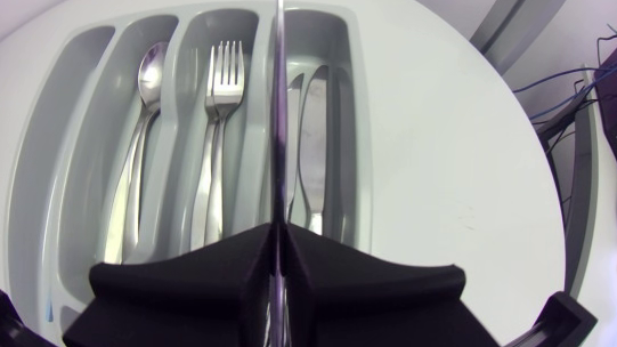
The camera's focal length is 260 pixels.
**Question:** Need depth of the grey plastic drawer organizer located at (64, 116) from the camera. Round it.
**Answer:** approximately 7 inches

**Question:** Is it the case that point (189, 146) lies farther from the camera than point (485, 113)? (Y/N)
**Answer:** N

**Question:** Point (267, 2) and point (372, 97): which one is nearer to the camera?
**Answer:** point (267, 2)

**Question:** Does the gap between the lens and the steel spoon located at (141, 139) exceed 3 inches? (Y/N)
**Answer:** Y

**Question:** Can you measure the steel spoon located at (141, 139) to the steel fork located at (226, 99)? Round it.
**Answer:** approximately 3 inches

